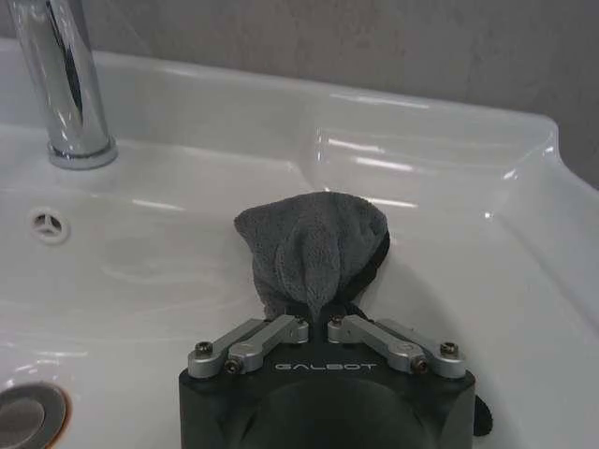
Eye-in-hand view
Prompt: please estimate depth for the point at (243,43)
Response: 30.0 centimeters.

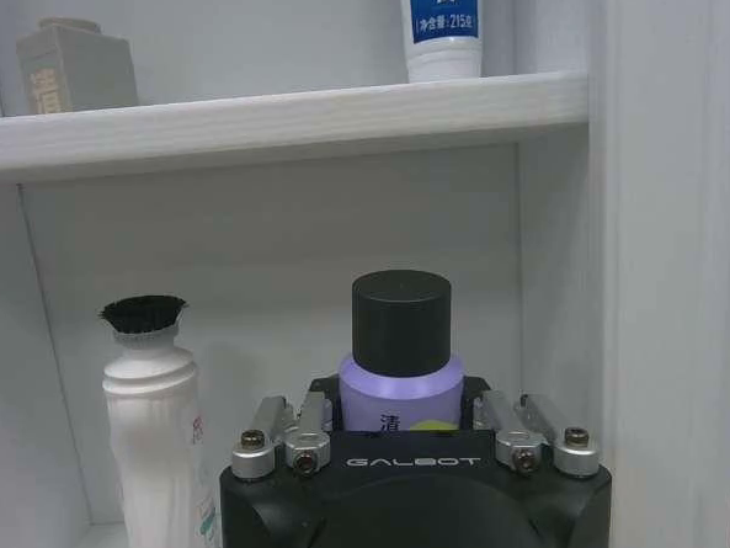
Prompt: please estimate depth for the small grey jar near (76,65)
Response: 19.6 centimeters.

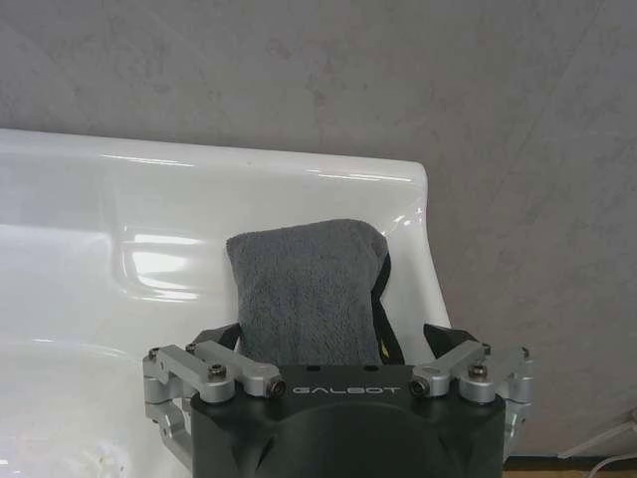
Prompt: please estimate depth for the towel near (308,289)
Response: 21.3 centimeters.

